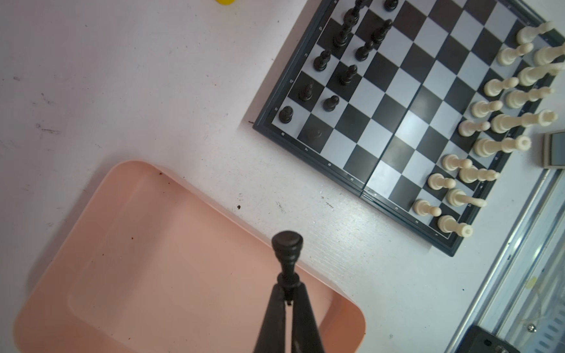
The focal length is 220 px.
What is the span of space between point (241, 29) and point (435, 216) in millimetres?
272

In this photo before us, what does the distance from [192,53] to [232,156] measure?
0.103 meters

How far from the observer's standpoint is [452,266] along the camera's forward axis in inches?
10.12

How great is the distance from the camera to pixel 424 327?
0.260m

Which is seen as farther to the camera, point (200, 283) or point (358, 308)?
point (200, 283)

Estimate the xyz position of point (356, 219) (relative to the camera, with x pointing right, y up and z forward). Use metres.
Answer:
(0.083, -0.045, 0.243)

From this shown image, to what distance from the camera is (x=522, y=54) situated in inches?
8.08

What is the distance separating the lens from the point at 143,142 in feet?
0.723

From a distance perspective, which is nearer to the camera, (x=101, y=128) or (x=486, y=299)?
(x=101, y=128)

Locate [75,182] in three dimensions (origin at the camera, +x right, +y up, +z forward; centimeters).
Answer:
(-20.7, -0.6, 21.8)

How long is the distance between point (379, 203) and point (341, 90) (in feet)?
0.372

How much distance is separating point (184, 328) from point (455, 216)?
0.312 meters

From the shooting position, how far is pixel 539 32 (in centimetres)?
21.2

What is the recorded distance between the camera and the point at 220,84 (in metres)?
0.222

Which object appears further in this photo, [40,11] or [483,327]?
[483,327]

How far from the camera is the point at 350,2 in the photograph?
20.7 cm

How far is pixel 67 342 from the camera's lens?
20.6cm

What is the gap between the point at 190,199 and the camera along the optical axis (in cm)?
22.5

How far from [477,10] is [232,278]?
1.192 feet

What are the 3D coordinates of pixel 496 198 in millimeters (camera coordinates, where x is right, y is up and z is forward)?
(256, -24, 256)

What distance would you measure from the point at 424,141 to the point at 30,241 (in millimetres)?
409
